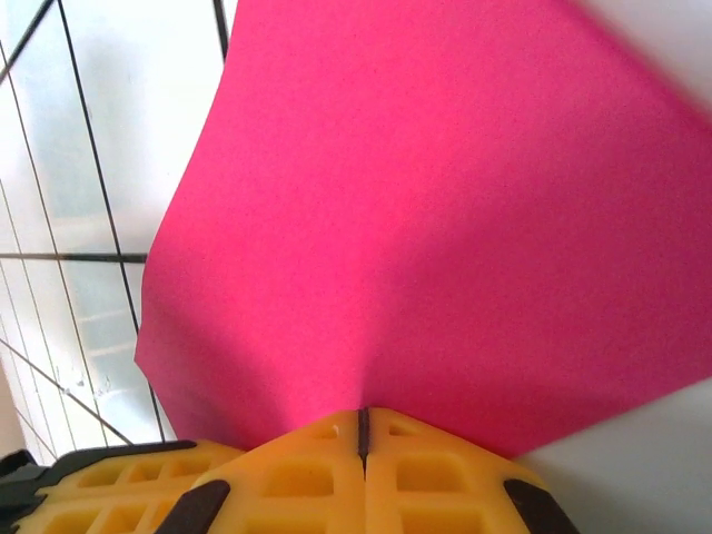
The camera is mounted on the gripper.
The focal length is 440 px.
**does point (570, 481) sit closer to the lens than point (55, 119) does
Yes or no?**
yes

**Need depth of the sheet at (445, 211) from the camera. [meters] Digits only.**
0.070

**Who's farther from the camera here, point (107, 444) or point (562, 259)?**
point (107, 444)

